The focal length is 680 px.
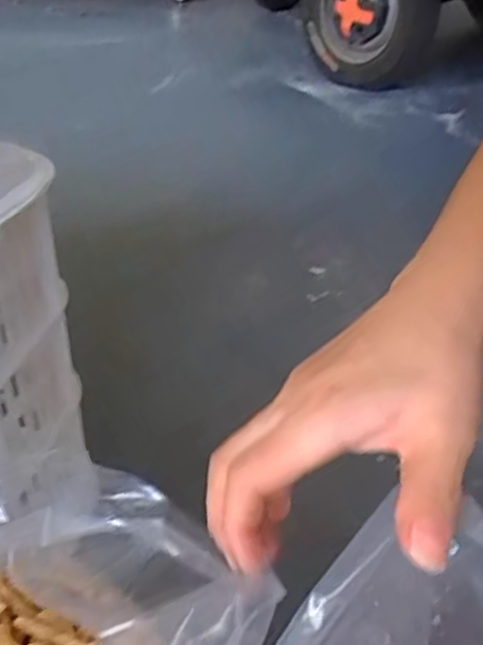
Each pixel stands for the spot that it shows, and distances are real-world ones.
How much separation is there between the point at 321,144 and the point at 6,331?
3.426 feet

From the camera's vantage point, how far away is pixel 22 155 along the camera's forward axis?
44.1cm

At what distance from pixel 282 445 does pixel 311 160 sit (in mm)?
1081

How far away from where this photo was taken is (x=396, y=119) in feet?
5.06

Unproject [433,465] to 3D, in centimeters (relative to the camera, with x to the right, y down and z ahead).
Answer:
(6.9, 5.2, 25.2)

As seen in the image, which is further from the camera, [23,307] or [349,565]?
[23,307]

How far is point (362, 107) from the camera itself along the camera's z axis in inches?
62.27

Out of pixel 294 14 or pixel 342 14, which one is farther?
pixel 294 14

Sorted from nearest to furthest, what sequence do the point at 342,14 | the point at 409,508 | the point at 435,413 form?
the point at 409,508 < the point at 435,413 < the point at 342,14

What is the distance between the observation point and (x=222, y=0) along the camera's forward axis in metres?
2.63

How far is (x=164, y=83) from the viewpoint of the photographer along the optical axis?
5.646ft

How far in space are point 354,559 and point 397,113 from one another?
146.1 centimetres

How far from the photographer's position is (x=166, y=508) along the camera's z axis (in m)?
0.31

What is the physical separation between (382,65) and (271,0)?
96.9cm

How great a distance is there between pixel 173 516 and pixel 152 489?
16mm

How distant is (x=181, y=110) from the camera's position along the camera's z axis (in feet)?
5.08

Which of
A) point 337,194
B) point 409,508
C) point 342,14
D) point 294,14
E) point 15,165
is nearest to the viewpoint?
point 409,508

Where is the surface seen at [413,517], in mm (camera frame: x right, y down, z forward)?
(59, 67, 237)

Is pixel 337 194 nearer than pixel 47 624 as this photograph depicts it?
No

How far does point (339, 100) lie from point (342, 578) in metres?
1.47

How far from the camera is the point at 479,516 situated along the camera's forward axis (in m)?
0.27

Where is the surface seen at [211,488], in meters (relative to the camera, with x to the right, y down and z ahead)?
(-0.013, 0.072, 0.295)

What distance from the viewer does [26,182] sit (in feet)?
1.35
